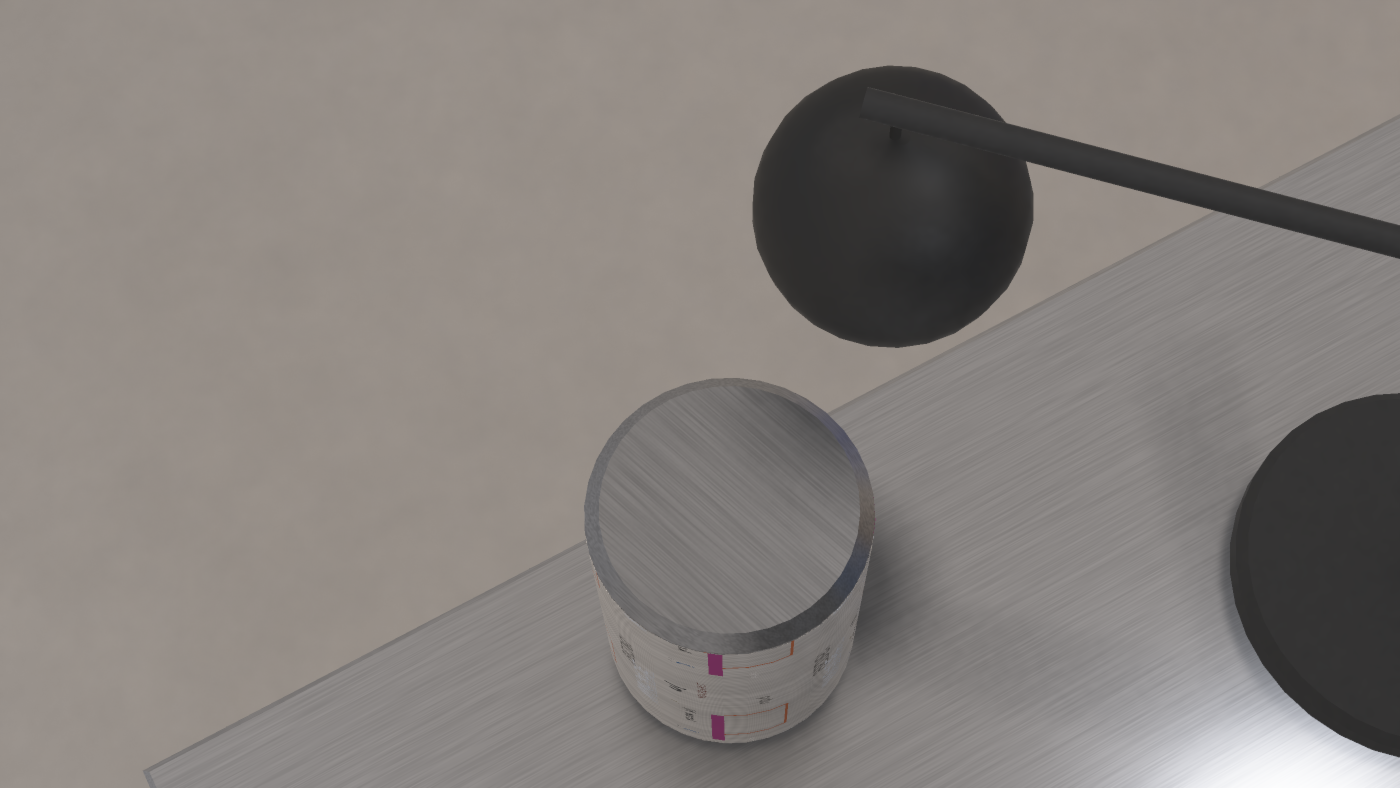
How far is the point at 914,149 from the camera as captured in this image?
17.72 inches

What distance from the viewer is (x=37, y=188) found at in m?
1.488

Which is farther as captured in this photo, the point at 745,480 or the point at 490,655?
the point at 490,655

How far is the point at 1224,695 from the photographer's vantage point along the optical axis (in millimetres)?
595

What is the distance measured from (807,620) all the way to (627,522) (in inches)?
2.02

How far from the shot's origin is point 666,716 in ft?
1.898

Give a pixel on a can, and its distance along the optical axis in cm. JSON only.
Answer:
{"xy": [730, 556], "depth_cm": 50.0}

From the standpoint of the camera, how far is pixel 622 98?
1.508m

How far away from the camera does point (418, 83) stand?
151.6cm

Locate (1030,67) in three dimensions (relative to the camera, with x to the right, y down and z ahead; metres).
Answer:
(0.250, -0.247, 1.512)

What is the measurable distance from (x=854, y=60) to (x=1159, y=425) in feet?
3.042

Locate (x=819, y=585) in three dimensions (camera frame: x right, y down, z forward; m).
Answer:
(0.030, 0.047, 0.496)

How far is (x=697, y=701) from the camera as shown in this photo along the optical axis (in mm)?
545

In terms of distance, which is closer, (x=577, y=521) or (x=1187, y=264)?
(x=1187, y=264)

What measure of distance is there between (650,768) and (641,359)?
0.848 metres

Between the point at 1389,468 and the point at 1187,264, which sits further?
the point at 1187,264

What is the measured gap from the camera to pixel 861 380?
1418mm
